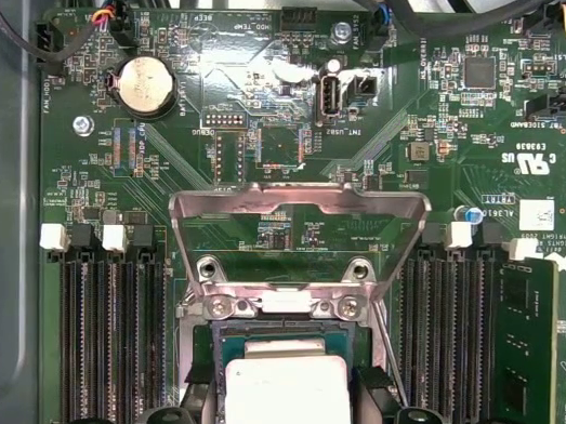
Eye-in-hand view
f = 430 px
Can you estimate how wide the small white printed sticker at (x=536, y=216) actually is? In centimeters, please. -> 1.4 cm.
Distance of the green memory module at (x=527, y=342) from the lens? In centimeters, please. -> 13.7 cm.
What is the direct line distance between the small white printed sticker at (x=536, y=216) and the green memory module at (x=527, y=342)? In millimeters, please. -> 50 mm.
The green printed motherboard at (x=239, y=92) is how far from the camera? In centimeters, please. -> 15.9 cm.
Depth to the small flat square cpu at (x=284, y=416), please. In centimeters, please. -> 14.0 cm.
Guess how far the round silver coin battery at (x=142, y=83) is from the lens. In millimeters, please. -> 153 mm.
